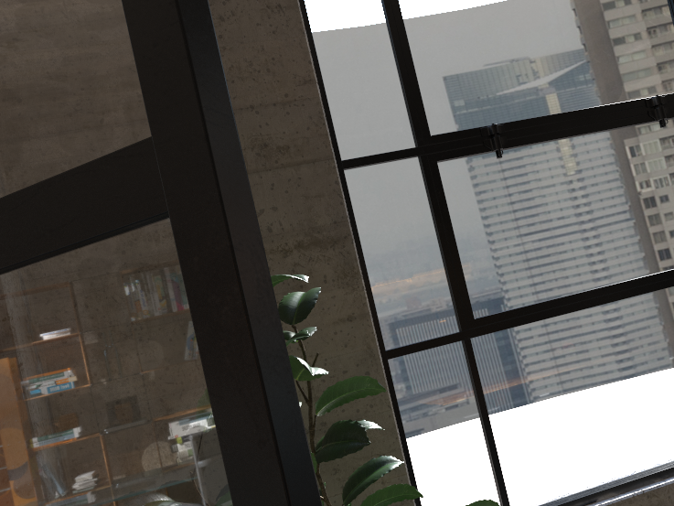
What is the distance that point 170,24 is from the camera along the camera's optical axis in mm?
511

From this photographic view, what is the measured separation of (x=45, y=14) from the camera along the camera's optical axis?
585 millimetres

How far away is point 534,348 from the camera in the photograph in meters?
2.70

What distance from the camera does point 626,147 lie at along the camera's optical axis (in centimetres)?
287

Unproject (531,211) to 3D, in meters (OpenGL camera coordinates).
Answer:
(0.67, 0.14, -2.75)

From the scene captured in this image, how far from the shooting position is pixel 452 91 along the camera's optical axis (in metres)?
2.74

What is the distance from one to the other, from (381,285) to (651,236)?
1.02 meters

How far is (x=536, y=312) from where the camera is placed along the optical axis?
106 inches

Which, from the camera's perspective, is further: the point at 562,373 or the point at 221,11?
the point at 562,373

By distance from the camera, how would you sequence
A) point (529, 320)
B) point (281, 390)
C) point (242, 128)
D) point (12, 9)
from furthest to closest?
point (529, 320), point (242, 128), point (12, 9), point (281, 390)

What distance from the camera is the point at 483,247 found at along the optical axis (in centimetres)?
270

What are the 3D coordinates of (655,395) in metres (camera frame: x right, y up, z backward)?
(1.11, -0.50, -2.78)

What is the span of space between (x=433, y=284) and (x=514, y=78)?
785mm

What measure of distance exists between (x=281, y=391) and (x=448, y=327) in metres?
2.18

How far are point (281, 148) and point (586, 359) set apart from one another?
1.25m

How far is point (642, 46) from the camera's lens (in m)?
2.94

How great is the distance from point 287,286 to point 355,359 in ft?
0.99

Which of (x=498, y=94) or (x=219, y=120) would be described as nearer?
(x=219, y=120)

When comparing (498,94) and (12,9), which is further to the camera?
(498,94)

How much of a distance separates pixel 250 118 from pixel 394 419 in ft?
3.36

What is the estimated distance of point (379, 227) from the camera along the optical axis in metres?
2.62

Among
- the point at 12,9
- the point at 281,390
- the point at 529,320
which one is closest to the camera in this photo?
the point at 281,390

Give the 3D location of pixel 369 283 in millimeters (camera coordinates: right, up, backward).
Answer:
(102, -96, -2566)
